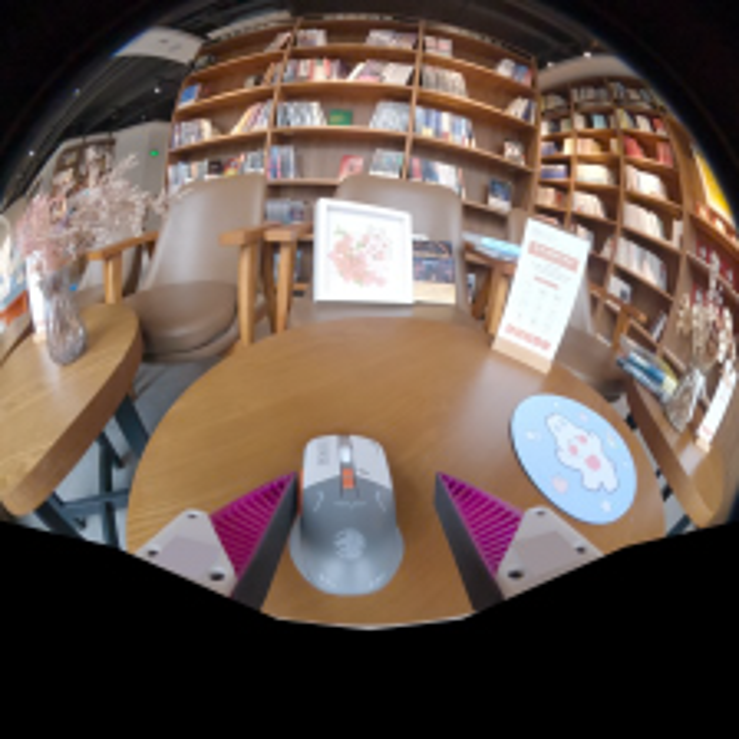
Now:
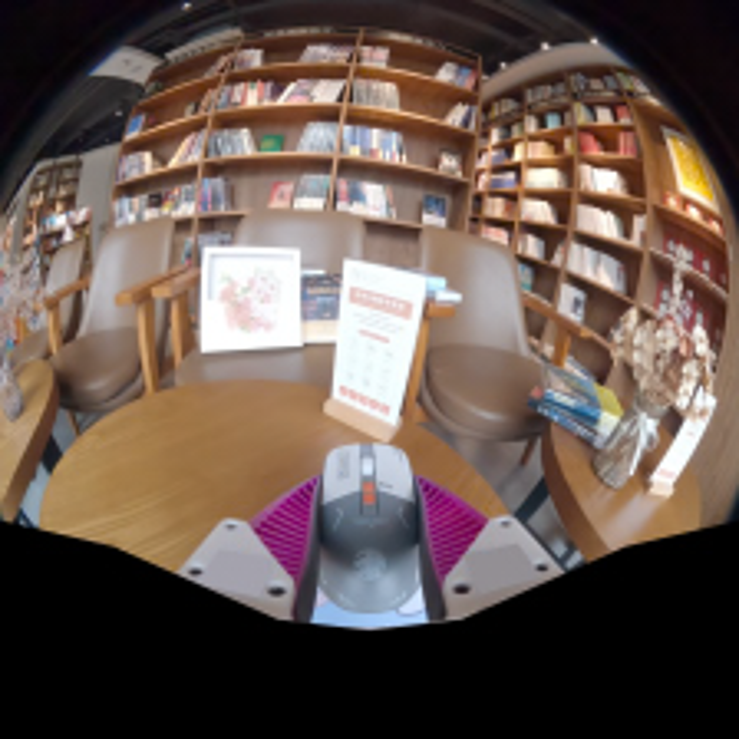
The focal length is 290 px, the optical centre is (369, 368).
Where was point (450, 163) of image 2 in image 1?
[513, 152]
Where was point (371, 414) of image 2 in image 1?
[533, 350]
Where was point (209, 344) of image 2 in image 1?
[324, 293]
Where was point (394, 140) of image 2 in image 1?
[463, 125]
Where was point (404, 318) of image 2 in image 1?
[571, 271]
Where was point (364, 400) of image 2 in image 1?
[529, 338]
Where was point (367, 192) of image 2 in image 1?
[440, 172]
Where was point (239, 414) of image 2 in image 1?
[418, 343]
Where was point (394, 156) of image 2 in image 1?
[464, 140]
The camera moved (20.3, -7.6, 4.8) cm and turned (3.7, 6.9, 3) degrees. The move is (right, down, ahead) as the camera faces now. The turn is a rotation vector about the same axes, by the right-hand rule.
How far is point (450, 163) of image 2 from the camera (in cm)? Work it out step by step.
In image 1: (513, 152)
Lens distortion: too large to triangulate
Estimated depth ≈ 148.6 cm
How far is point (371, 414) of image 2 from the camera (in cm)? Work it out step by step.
In image 1: (533, 350)
Lens distortion: too large to triangulate
Estimated depth ≈ 38.8 cm
